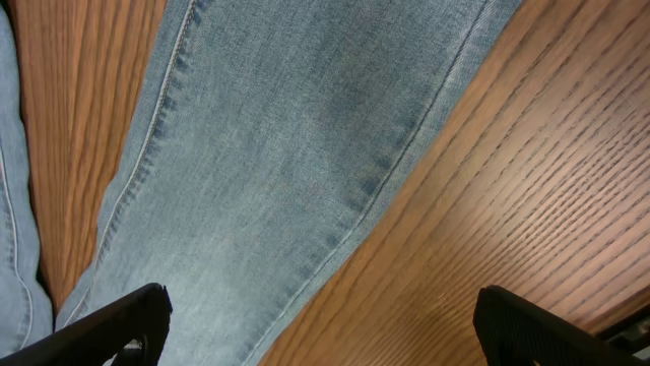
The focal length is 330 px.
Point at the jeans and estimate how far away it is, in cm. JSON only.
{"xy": [301, 93], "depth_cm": 17.8}
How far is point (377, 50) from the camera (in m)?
0.159
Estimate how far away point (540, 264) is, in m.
0.187
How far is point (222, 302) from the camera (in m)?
0.275
